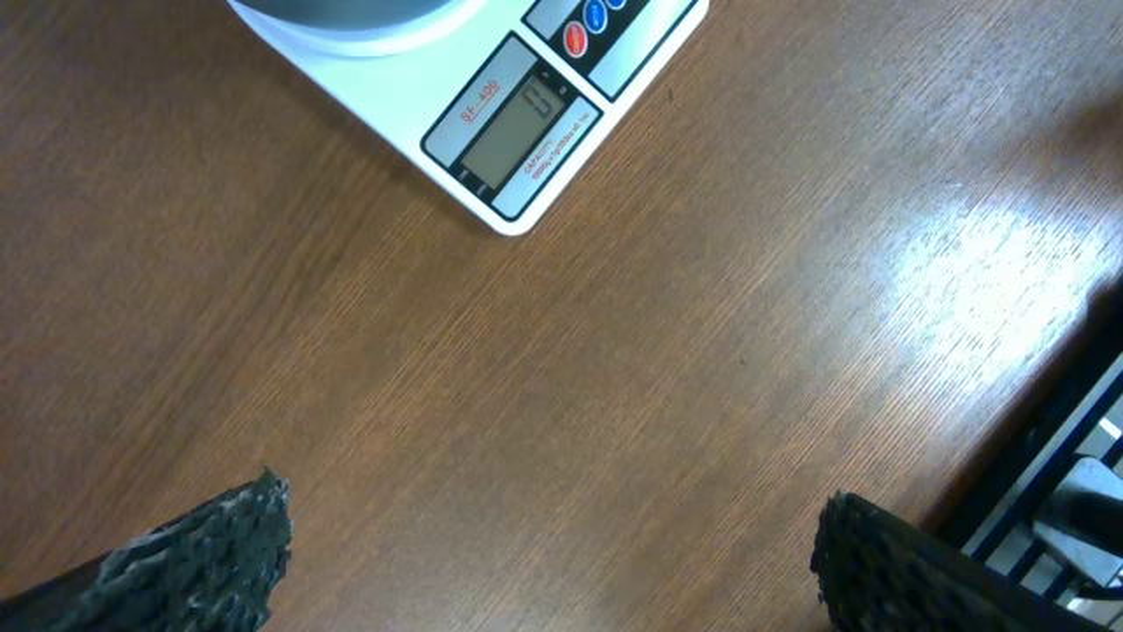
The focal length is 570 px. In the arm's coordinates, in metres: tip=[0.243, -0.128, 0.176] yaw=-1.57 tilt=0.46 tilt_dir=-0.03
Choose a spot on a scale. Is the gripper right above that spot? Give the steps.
Scale: pixel (497, 85)
Going straight down, the gripper lands at: (555, 384)
Error right in the image ≈ -0.028 m
Error up in the image ≈ 0.139 m
Image right, in the arm's axes = (cos(yaw), sin(yaw)) = (cos(-1.57), sin(-1.57)) = (0.001, -1.000)
Image up, in the arm's axes = (-sin(yaw), cos(yaw)) = (1.000, 0.001)
Move = error right × image right + error up × image up = -0.028 × (0.001, -1.000) + 0.139 × (1.000, 0.001) = (0.139, 0.028) m
Target = tip + move = (0.243, -0.128) + (0.139, 0.028) = (0.382, -0.100) m
Distance to move = √(0.139² + 0.028²) = 0.142 m
Lined up (within 0.02 m)? 0.142 ≥ 0.02, so no
